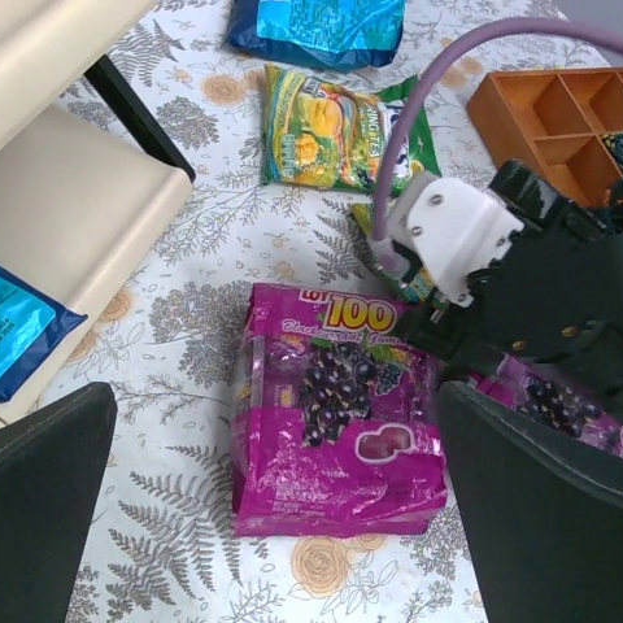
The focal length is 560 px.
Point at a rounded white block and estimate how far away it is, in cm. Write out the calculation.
Location: (449, 227)
Endpoints: (423, 266), (480, 188)
Size in pixels = √((480 - 423)² + (266 - 188)²) = 97 px
True size ≈ 4.9 cm
Distance = focal length × true size / size in pixels = 560 × 4.9 / 97 = 28.3 cm
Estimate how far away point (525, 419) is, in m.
0.11
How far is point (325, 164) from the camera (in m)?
0.50
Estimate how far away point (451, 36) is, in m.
0.65
